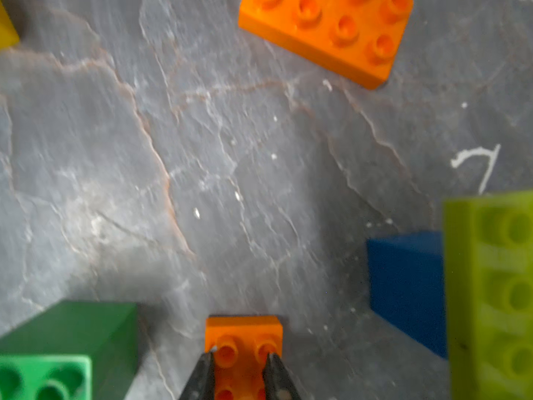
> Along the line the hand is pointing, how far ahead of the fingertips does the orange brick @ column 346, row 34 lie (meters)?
0.053 m
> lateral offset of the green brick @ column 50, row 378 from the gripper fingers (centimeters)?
Left by 5.1 cm
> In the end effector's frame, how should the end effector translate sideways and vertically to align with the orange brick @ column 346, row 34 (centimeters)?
Right by 3.9 cm; up by 10.5 cm
